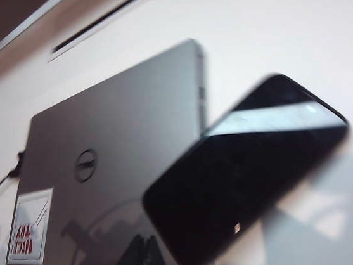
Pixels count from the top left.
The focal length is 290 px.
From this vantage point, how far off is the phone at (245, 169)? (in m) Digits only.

0.222

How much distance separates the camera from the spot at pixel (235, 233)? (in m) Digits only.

0.211

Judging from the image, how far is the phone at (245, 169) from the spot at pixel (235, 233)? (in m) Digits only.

0.048

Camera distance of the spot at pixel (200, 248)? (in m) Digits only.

0.218

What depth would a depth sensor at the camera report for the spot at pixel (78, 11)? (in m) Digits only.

0.550

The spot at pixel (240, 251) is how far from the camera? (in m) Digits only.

0.227

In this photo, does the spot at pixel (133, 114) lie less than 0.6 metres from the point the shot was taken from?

Yes

